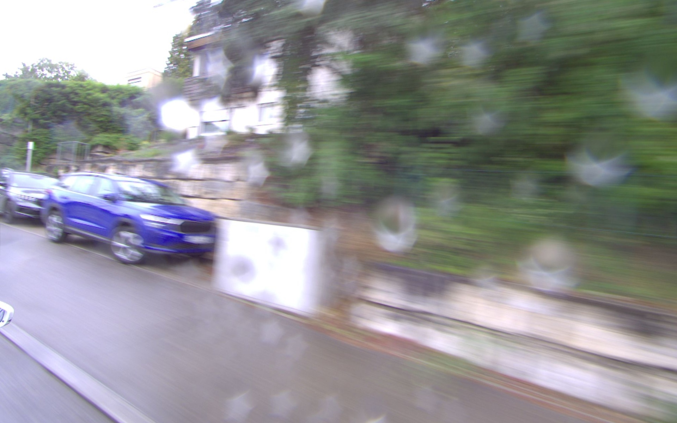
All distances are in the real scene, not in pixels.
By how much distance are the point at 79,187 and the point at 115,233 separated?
210cm

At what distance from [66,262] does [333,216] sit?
4.93 meters

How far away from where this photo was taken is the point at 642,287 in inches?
152

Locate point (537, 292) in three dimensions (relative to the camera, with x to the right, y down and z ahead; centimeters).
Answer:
(197, 68, 347)

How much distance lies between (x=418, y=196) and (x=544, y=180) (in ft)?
6.49

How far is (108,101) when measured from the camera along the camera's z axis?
55.7 feet

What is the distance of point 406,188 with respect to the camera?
5940 millimetres

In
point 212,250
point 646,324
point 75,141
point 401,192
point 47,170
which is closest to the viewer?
point 646,324

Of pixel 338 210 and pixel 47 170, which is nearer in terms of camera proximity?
pixel 338 210

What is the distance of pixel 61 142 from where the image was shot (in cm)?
1611

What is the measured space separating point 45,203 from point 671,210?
11823mm

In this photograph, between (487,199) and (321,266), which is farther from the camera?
(487,199)

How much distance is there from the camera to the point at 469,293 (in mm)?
3806

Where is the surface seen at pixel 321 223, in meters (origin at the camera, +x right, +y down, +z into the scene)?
(-0.35, 0.05, 6.49)

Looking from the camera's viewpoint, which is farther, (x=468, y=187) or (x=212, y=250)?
(x=212, y=250)

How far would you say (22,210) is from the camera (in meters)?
9.69

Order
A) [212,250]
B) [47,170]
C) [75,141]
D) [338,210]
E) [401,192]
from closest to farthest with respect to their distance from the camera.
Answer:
1. [401,192]
2. [338,210]
3. [212,250]
4. [47,170]
5. [75,141]

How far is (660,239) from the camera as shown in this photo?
13.9 ft

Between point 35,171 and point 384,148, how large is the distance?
1716 cm

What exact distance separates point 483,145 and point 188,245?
5491 mm

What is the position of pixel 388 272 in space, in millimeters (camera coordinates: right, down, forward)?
(590, 613, 4285)

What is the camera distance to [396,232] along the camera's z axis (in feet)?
19.2

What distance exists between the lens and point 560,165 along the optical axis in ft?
17.1
